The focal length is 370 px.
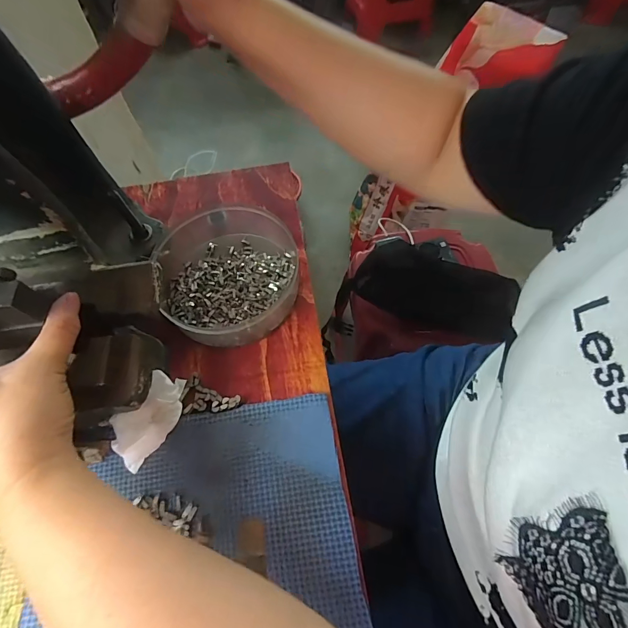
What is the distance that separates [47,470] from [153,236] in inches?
9.93

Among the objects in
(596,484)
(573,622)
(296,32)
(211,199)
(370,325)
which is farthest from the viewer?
(370,325)

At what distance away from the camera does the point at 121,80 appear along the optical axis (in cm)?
31.2

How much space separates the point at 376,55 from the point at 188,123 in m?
1.618

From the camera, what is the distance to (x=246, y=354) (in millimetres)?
344

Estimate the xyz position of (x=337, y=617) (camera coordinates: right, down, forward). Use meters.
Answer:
(0.013, 0.195, 0.255)

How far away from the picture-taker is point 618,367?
20.7cm

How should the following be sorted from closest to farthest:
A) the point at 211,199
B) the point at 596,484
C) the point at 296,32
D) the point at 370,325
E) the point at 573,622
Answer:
the point at 573,622 → the point at 596,484 → the point at 296,32 → the point at 211,199 → the point at 370,325

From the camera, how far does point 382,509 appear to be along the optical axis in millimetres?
459

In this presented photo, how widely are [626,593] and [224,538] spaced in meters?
0.224

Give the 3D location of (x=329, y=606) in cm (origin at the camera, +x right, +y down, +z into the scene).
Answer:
(0.8, 19.0, 25.7)

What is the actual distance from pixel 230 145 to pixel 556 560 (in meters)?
1.918

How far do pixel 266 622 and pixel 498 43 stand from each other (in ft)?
3.307

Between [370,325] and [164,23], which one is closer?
[164,23]

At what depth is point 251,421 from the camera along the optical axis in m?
0.307

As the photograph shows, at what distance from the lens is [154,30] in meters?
0.278

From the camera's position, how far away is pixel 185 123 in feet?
5.302

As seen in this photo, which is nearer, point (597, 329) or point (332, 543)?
point (597, 329)

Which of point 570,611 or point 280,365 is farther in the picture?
point 280,365

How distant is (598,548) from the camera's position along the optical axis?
0.619 feet

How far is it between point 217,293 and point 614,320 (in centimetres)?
29.9

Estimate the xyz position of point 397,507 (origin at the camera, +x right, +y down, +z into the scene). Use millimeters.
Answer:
(93, 221, 449)

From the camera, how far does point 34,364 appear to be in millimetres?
217
